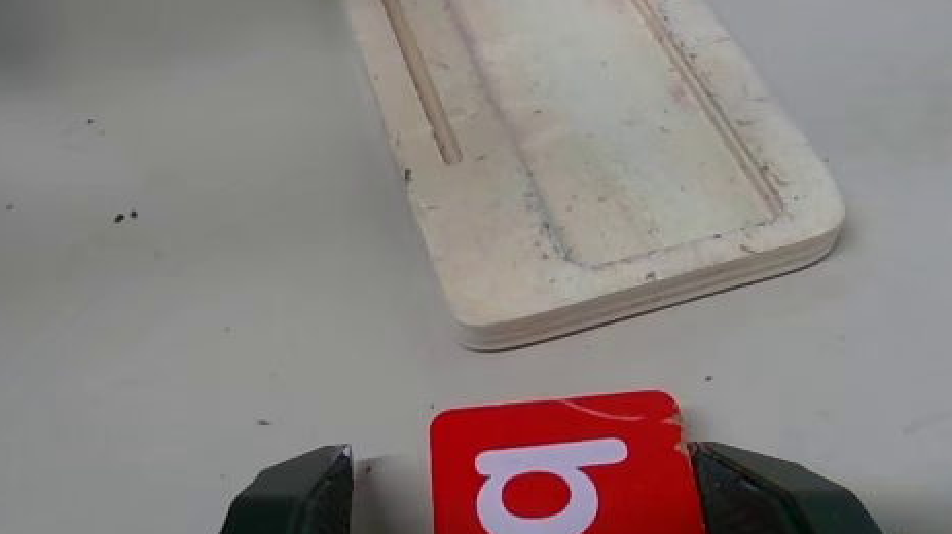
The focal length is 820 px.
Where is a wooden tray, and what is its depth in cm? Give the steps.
Pixel: (587, 126)
Endpoints: (387, 137), (726, 29)
Size in pixels = √((726 - 387)² + (137 - 29)²) = 356 px
Actual size ≈ 6.2 cm
Distance from the camera = focal length × actual size / size in pixels = 820 × 6.2 / 356 = 14.3 cm
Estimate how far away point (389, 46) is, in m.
0.146
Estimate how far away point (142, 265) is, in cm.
13.4
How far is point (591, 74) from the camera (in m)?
0.144
